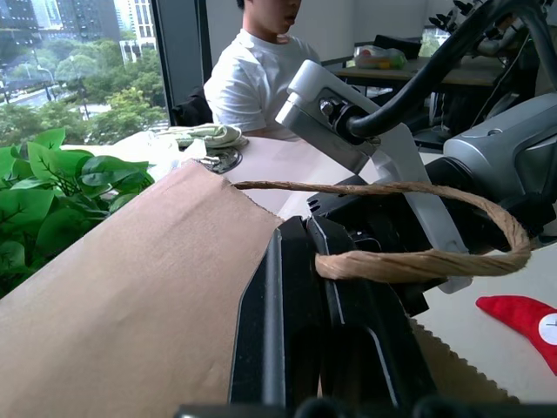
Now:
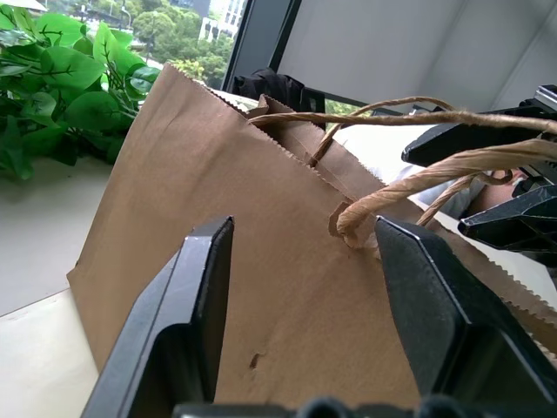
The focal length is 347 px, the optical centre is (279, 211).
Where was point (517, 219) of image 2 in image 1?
moved
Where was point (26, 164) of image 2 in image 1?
hidden
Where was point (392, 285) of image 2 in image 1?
on the gripper
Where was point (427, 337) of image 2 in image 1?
on the gripper
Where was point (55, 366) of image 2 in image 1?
out of view
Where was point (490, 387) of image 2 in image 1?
on the gripper
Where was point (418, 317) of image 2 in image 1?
on the gripper
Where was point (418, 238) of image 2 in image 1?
on the gripper
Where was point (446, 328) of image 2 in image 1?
on the gripper
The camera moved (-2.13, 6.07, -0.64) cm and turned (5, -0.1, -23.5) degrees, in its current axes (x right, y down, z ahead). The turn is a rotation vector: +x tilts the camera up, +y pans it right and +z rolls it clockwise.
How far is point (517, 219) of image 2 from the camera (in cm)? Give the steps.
Same point in image 1: it moved, so can't triangulate
Depth by eye ≈ 15.2 cm
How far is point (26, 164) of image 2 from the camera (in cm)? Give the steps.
Same point in image 1: hidden, so can't triangulate
Depth by eye ≈ 29.2 cm
